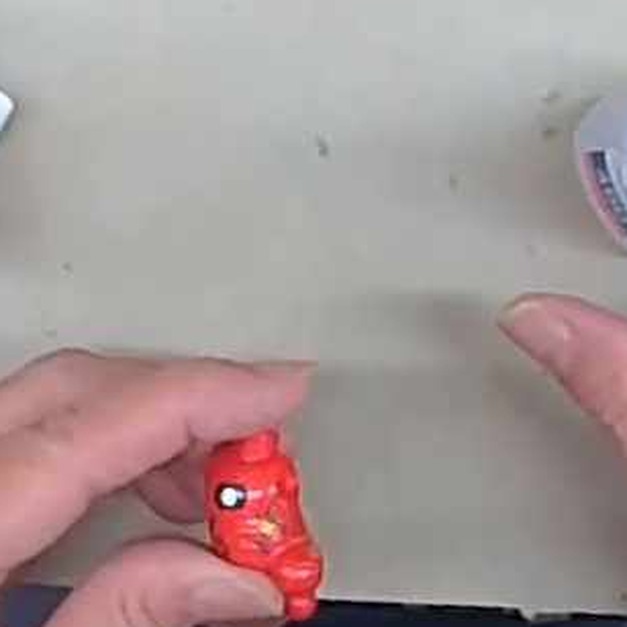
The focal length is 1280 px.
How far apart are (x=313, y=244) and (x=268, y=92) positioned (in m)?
0.035

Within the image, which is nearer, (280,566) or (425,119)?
(280,566)

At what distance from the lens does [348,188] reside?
278mm

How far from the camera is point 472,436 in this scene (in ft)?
0.923

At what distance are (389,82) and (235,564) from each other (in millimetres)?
111

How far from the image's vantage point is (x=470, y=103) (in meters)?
0.279

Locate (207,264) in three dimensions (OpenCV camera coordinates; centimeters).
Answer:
(-2.3, -1.1, 27.8)

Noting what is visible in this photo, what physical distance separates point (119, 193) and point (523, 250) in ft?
0.293

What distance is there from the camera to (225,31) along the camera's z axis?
277 mm

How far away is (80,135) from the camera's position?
0.905 ft

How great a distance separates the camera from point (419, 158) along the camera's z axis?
27.9cm

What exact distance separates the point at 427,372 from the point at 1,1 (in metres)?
0.124

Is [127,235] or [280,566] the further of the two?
[127,235]

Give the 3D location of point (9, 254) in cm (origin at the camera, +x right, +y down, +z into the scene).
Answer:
(-6.6, -1.3, 27.5)

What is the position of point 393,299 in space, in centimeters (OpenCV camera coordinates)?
(1.7, -0.3, 27.9)

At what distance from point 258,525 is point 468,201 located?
3.67 inches

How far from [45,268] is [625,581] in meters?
0.142

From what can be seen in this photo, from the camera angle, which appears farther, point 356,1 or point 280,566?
point 356,1

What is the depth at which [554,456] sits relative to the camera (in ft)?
0.926

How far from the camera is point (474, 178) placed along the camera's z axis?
27.9 centimetres

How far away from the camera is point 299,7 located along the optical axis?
276 millimetres
